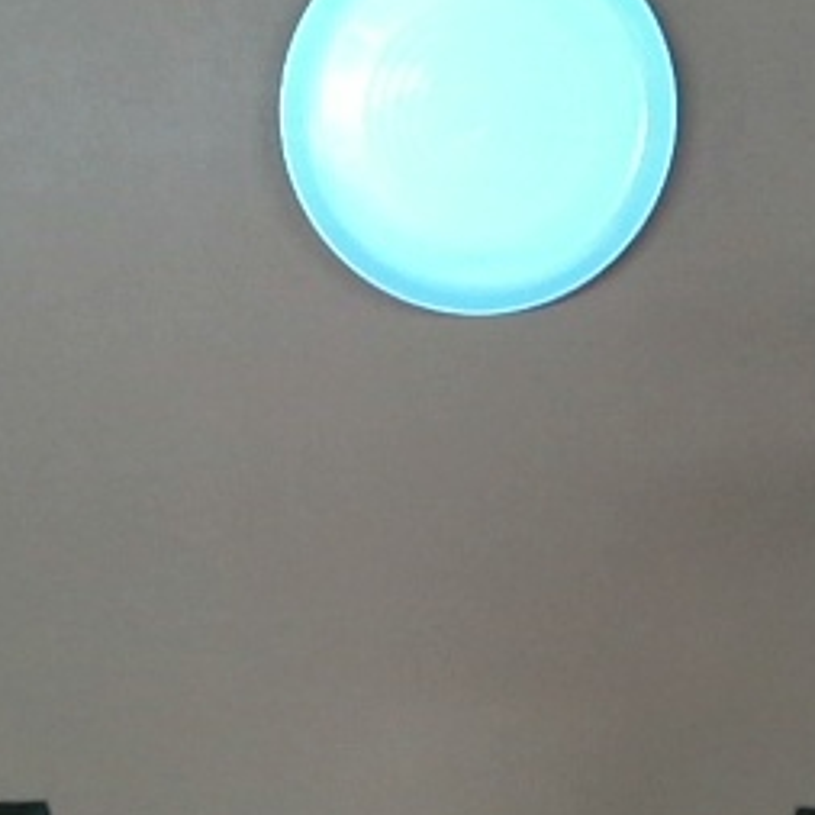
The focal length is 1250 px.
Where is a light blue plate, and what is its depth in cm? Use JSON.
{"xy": [478, 78], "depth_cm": 58.9}
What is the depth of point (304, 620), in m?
0.647
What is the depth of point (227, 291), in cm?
61.8
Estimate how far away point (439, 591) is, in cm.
64.1
